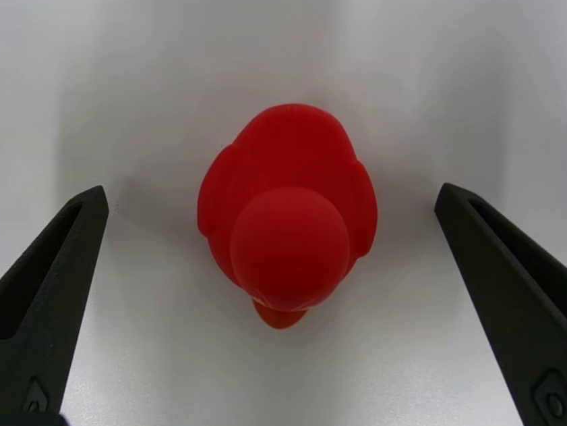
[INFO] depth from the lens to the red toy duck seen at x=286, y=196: 9.8 cm
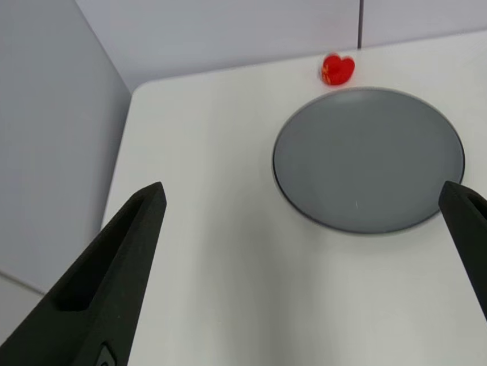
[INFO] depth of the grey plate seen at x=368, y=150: 46.5 cm
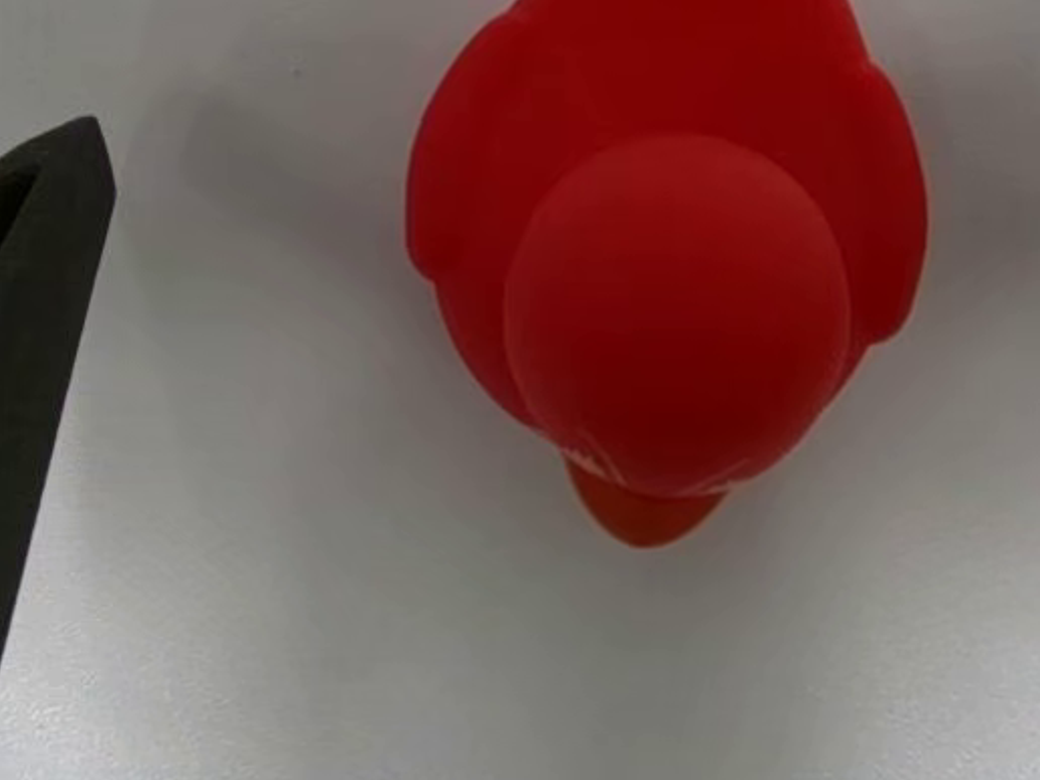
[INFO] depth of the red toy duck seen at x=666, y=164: 10.2 cm
